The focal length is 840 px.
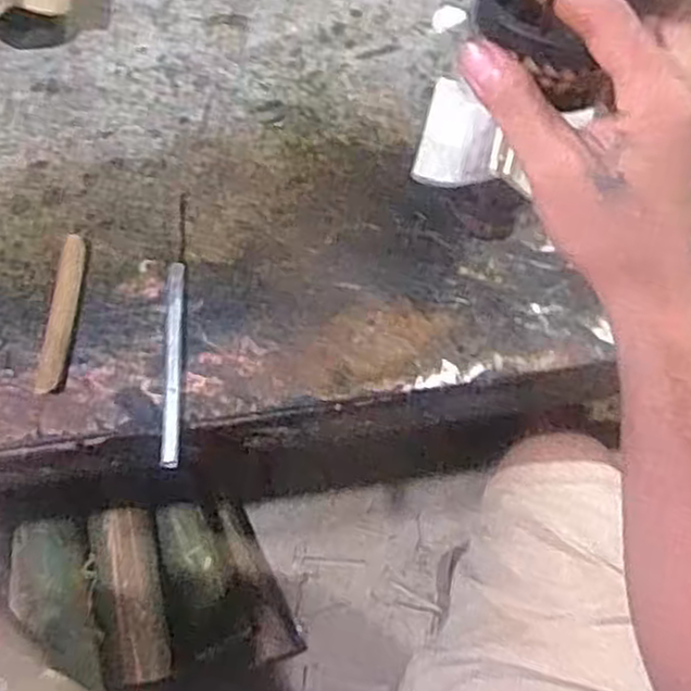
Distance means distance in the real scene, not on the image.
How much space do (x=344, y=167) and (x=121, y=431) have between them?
30.0 cm

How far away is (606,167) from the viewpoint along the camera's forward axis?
33.8cm

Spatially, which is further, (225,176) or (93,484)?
(93,484)

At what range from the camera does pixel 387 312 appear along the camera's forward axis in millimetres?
677

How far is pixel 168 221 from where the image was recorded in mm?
707

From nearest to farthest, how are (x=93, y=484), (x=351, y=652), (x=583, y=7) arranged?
(x=583, y=7), (x=93, y=484), (x=351, y=652)

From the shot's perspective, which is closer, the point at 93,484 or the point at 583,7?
the point at 583,7

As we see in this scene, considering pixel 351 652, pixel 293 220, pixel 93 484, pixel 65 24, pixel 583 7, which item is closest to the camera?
pixel 583 7

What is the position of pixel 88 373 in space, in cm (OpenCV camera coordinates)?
(-20.0, 2.2, 64.2)

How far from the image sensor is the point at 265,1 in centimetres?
81.5

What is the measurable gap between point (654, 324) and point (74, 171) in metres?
0.548

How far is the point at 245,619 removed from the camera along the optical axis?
3.279 ft

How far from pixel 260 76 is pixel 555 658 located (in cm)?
55.3

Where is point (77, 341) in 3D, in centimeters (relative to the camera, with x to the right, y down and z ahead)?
(-21.1, -0.3, 65.0)

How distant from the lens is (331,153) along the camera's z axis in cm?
74.6

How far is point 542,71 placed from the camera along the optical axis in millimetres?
351

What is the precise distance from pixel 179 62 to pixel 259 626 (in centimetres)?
64.9

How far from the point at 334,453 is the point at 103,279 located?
1.838 feet

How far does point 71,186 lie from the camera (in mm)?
723

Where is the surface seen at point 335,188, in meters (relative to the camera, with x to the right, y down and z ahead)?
(-0.009, -0.138, 0.729)

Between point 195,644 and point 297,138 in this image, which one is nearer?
point 297,138

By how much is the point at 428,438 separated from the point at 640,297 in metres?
0.836

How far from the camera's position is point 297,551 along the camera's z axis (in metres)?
1.117
